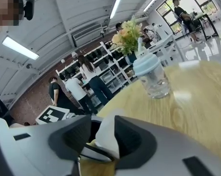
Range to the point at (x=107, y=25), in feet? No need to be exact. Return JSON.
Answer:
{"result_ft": 9}
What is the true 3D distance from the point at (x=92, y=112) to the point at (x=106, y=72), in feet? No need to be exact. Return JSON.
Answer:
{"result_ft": 5}
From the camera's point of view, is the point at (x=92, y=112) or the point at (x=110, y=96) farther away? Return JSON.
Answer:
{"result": "point at (x=92, y=112)"}
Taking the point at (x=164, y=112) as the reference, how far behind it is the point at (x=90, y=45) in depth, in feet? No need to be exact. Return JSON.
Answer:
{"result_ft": 9}
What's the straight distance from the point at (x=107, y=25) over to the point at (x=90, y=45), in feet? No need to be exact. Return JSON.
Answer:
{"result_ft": 4}
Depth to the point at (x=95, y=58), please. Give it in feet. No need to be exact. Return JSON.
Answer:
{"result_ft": 8}
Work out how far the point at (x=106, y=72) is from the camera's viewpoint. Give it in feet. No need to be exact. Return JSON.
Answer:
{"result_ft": 9}
